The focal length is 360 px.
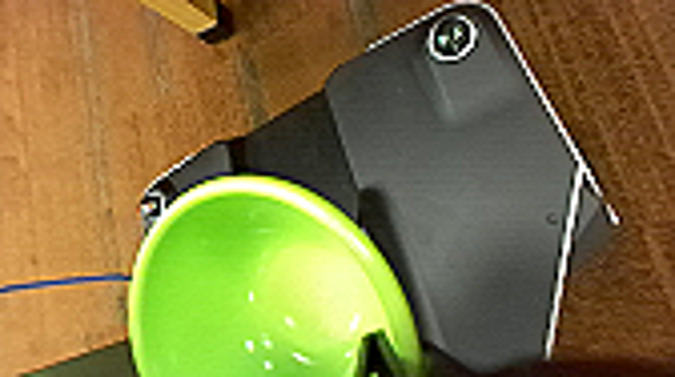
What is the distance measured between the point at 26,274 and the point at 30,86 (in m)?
0.719

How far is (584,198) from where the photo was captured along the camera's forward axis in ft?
1.181

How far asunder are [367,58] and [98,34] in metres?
1.170

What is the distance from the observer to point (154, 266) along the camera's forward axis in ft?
0.465

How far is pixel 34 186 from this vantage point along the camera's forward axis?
135.2cm

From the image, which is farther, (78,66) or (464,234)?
(78,66)

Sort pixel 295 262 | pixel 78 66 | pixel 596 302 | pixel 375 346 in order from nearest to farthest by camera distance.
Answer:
1. pixel 375 346
2. pixel 295 262
3. pixel 596 302
4. pixel 78 66

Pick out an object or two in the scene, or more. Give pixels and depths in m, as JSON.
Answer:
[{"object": "bright green bowl", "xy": [267, 286], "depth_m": 0.159}]

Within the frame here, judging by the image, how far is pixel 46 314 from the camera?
1.246 m

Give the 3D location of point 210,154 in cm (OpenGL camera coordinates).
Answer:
(-21.3, 5.8, -61.6)

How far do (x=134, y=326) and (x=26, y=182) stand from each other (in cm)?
166.1

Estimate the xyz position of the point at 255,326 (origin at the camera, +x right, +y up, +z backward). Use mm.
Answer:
(-35, -60, -156)

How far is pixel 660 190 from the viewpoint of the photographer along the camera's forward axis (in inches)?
22.18

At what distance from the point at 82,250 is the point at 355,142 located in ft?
3.761

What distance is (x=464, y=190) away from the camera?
407mm

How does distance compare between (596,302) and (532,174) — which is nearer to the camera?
(532,174)

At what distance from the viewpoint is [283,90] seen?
0.876 metres

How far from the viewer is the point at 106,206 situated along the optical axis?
3.747ft
